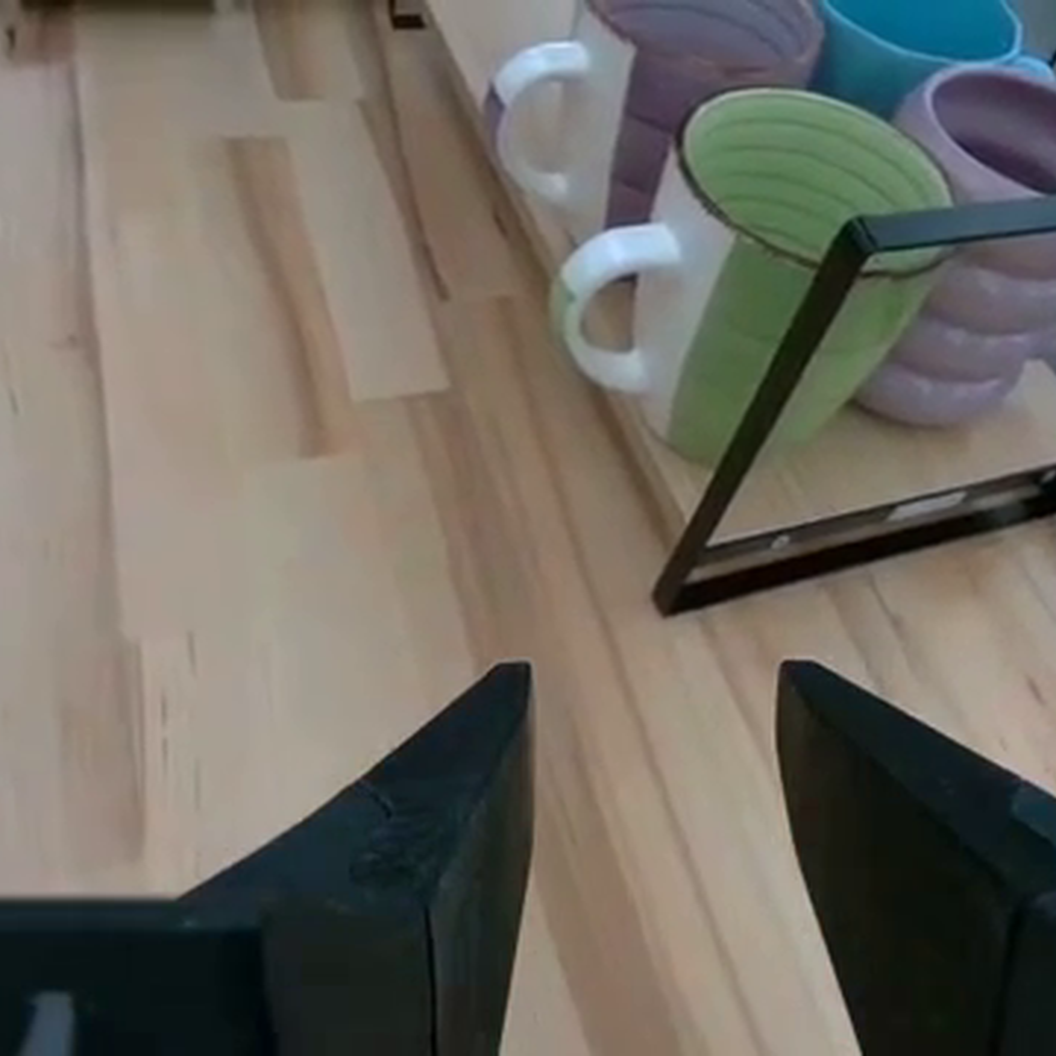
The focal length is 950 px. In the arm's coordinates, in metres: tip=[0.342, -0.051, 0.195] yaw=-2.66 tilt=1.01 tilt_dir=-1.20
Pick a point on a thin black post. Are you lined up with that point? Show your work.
Thin black post: pixel (849, 253)
Going straight down, the gripper lands at: (493, 1014)
Gap right in the picture ≈ 0.056 m
Gap up in the picture ≈ 0.127 m
Picture right, in the arm's axes = (cos(yaw), sin(yaw)) = (cos(-2.66), sin(-2.66)) = (-0.886, -0.463)
Picture up, in the arm's axes = (-sin(yaw), cos(yaw)) = (0.463, -0.886)
Move = gap right · picture right + gap up · picture up = 0.056 · (-0.886, -0.463) + 0.127 · (0.463, -0.886) = (0.009, -0.138) m
New position = tip + move = (0.342, -0.051) + (0.009, -0.138) = (0.351, -0.189) m
Distance to move = √(0.009² + (-0.138)²) = 0.138 m
Lined up (within 0.02 m)? 0.138 ≥ 0.02, so no
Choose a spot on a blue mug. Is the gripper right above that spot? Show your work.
Blue mug: pixel (881, 63)
Going straight down, the gripper lands at: (493, 1014)
Gap right in the picture ≈ 0.111 m
Gap up in the picture ≈ 0.291 m
Picture right, in the arm's axes = (cos(yaw), sin(yaw)) = (cos(-2.66), sin(-2.66)) = (-0.886, -0.463)
Picture up, in the arm's axes = (-sin(yaw), cos(yaw)) = (0.463, -0.886)
Move = gap right · picture right + gap up · picture up = 0.111 · (-0.886, -0.463) + 0.291 · (0.463, -0.886) = (0.036, -0.309) m
New position = tip + move = (0.342, -0.051) + (0.036, -0.309) = (0.378, -0.360) m
Distance to move = √(0.036² + (-0.309)²) = 0.311 m
Lined up (within 0.02 m)? 0.311 ≥ 0.02, so no
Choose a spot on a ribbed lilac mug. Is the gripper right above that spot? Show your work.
Ribbed lilac mug: pixel (658, 54)
Going straight down, the gripper lands at: (493, 1014)
Gap right in the picture ≈ 0.023 m
Gap up in the picture ≈ 0.247 m
Picture right, in the arm's axes = (cos(yaw), sin(yaw)) = (cos(-2.66), sin(-2.66)) = (-0.886, -0.463)
Picture up, in the arm's axes = (-sin(yaw), cos(yaw)) = (0.463, -0.886)
Move = gap right · picture right + gap up · picture up = 0.023 · (-0.886, -0.463) + 0.247 · (0.463, -0.886) = (0.094, -0.229) m
New position = tip + move = (0.342, -0.051) + (0.094, -0.229) = (0.436, -0.280) m
Distance to move = √(0.094² + (-0.229)²) = 0.248 m
Lined up (within 0.02 m)? 0.248 ≥ 0.02, so no
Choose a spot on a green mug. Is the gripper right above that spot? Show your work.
Green mug: pixel (790, 162)
Going straight down, the gripper lands at: (493, 1014)
Gap right in the picture ≈ 0.068 m
Gap up in the picture ≈ 0.222 m
Picture right, in the arm's axes = (cos(yaw), sin(yaw)) = (cos(-2.66), sin(-2.66)) = (-0.886, -0.463)
Picture up, in the arm's axes = (-sin(yaw), cos(yaw)) = (0.463, -0.886)
Move = gap right · picture right + gap up · picture up = 0.068 · (-0.886, -0.463) + 0.222 · (0.463, -0.886) = (0.043, -0.228) m
New position = tip + move = (0.342, -0.051) + (0.043, -0.228) = (0.385, -0.279) m
Distance to move = √(0.043² + (-0.228)²) = 0.232 m
Lined up (within 0.02 m)? 0.232 ≥ 0.02, so no
